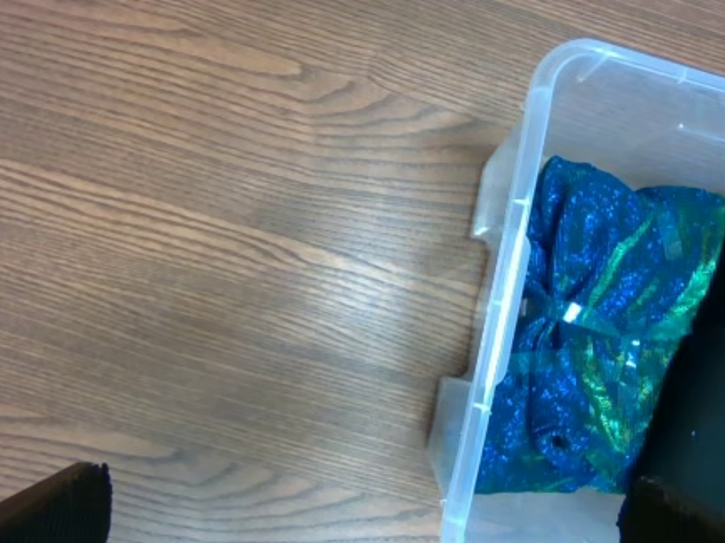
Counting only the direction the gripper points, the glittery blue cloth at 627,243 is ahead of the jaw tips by 23.8 centimetres.
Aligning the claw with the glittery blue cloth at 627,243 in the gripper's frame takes 15.4 centimetres to the right and 3.9 centimetres down.
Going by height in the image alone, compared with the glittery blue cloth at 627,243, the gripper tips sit lower.
